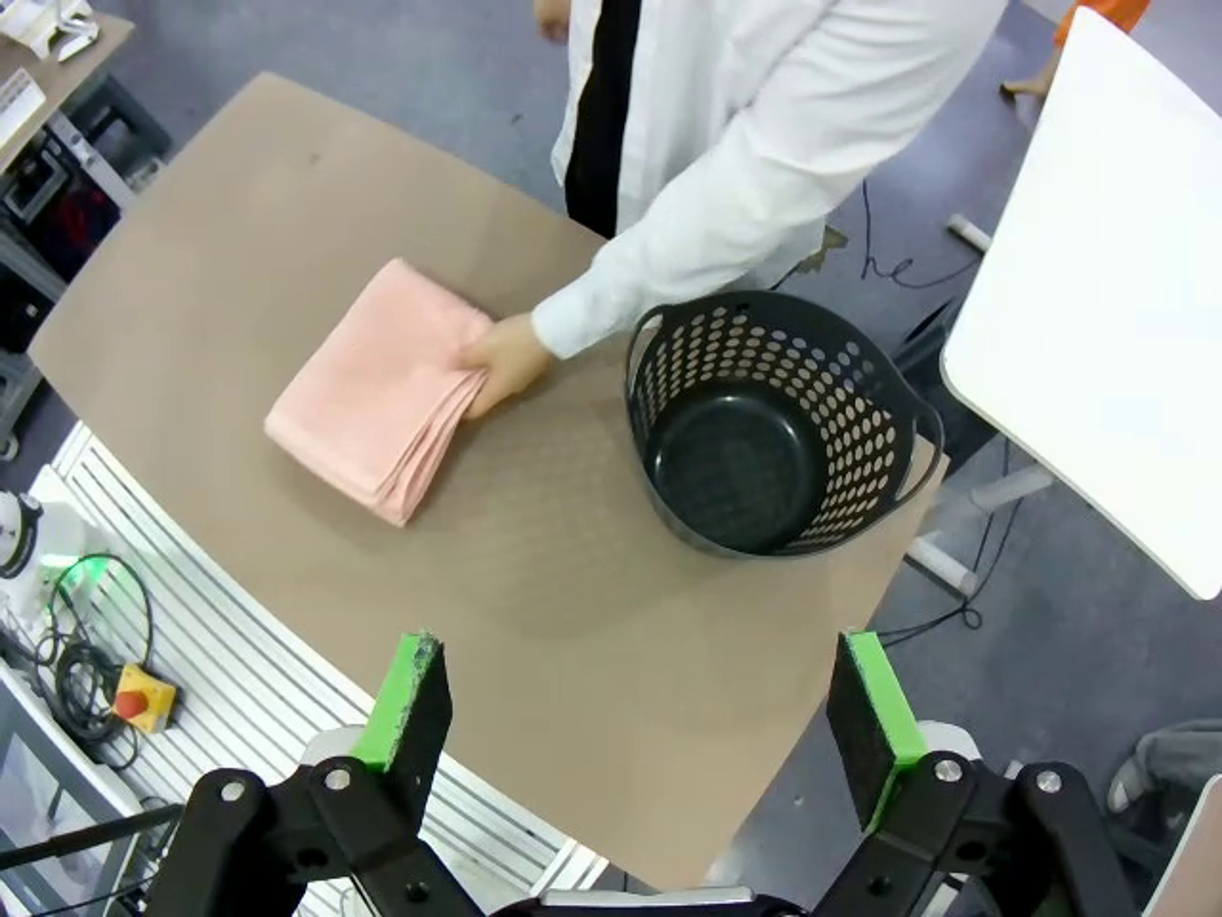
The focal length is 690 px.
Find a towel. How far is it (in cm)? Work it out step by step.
Position in the image: (377, 392)
Edge pixels: (328, 482), (451, 292)
Span in pixels = √((451 - 328)² + (482 - 292)²) = 226 px
Physical span ≈ 25.0 cm
Distance from the camera = focal length × physical span / span in pixels = 690 × 25.0 / 226 = 76.3 cm
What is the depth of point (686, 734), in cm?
69.0
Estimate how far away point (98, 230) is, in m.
1.716
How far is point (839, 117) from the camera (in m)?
0.467
